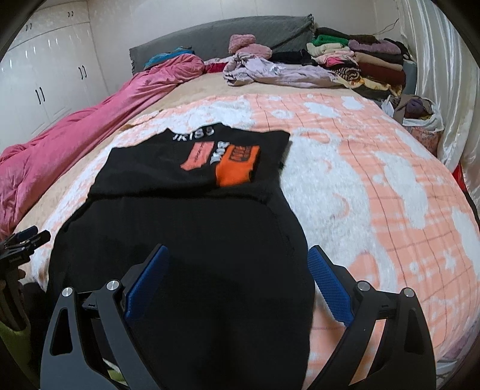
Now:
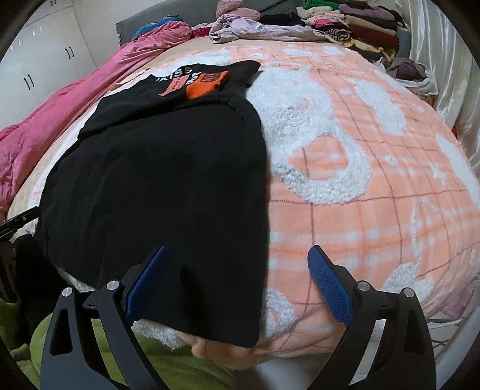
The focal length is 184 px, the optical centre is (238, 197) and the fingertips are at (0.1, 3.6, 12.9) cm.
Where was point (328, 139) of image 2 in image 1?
[366, 257]
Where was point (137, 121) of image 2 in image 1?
[158, 202]
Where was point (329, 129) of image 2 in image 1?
[367, 244]
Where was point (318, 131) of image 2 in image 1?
[357, 249]
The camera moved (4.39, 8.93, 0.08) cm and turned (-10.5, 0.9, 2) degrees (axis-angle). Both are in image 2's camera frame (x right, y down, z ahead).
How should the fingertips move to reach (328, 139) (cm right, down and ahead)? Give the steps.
Match in image 1: (366, 257)
Lens distortion: too large to triangulate
Depth by eye ≈ 16.5 cm
Right of the camera ≈ 9.2 cm
Down from the camera ≈ -5.9 cm
Offset = (right, down, depth) - fingertips = (9.2, -5.9, 16.5) - (0.1, 3.6, 12.9) = (9.1, -9.5, 3.6) cm
Would the fingertips close on that exact spot? no
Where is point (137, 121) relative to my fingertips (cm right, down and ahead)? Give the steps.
Match in image 1: (158, 202)
Lens distortion: too large to triangulate
Depth by eye ≈ 24.9 cm
Right of the camera ≈ -16.5 cm
Down from the camera ≈ -12.3 cm
Offset = (right, down, depth) - fingertips = (-16.5, -12.3, 24.9) - (0.1, 3.6, 12.9) = (-16.6, -15.9, 12.0) cm
Would the fingertips close on that exact spot? no
